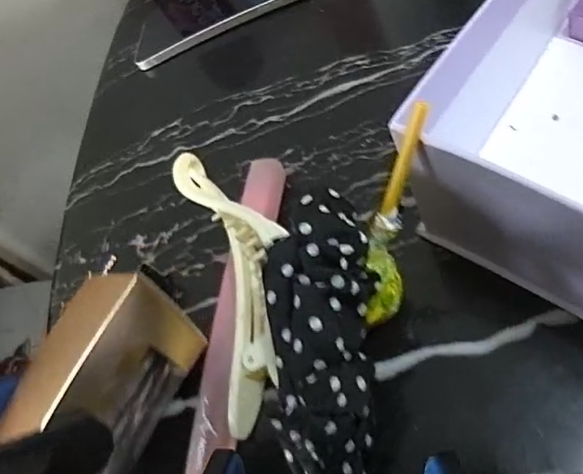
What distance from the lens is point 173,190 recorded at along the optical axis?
239 mm

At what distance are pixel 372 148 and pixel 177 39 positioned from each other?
17.7 centimetres

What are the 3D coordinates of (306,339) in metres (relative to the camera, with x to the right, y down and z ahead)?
(0.004, 0.026, 0.125)

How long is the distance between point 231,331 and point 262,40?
18.2cm

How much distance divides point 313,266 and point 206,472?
0.058 metres

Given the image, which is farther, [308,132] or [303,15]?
[303,15]

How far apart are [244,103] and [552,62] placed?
149 millimetres

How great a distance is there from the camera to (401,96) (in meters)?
0.211

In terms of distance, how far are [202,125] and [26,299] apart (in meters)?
0.589

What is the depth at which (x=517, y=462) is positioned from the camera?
123 millimetres

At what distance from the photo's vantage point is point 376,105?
0.214 meters

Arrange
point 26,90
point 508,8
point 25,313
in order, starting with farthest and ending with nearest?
1. point 25,313
2. point 26,90
3. point 508,8

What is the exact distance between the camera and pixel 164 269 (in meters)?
0.215

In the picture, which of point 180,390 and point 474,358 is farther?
point 180,390

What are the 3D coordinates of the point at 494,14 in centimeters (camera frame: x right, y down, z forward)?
(6.3, -7.6, 14.3)

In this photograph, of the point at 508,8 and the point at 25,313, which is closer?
the point at 508,8

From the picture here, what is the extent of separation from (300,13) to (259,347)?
210 mm

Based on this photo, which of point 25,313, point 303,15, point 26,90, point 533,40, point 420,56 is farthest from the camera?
point 25,313

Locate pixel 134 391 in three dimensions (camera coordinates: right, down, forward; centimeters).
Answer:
(-4.9, 4.6, 14.3)

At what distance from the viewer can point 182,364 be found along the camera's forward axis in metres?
0.156

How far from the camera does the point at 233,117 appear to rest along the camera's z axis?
0.248 meters

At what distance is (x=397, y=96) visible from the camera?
0.697 ft

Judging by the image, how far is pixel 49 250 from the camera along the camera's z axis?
0.769 metres
